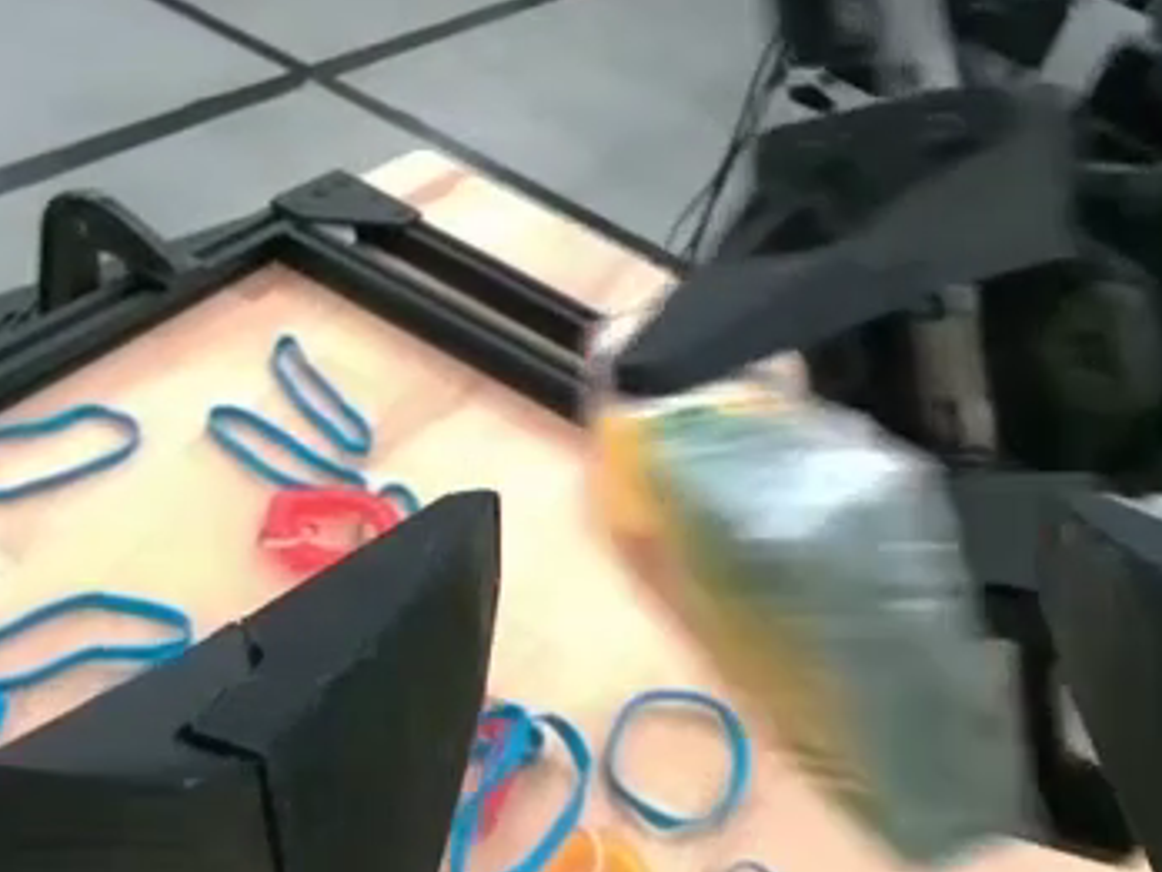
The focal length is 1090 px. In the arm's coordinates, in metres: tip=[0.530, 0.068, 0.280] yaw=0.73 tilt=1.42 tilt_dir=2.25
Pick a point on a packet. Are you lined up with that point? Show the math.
Packet: pixel (816, 572)
Where the gripper would land if lowered straight down: (763, 541)
Gap right in the picture ≈ 0.007 m
Gap up in the picture ≈ 0.000 m
Picture right, in the arm's axes = (cos(yaw), sin(yaw)) = (cos(0.73), sin(0.73)) = (0.745, 0.667)
Picture up, in the arm's axes = (-sin(yaw), cos(yaw)) = (-0.667, 0.745)
Move = gap right × picture right + gap up × picture up = 0.007 × (0.745, 0.667) + 0.000 × (-0.667, 0.745) = (0.005, 0.005) m
Goal = tip + move = (0.530, 0.068) + (0.005, 0.005) = (0.535, 0.073) m
Distance to move = √(0.005² + 0.005²) = 0.007 m
Lined up (within 0.02 m)? 0.007 < 0.02, so yes
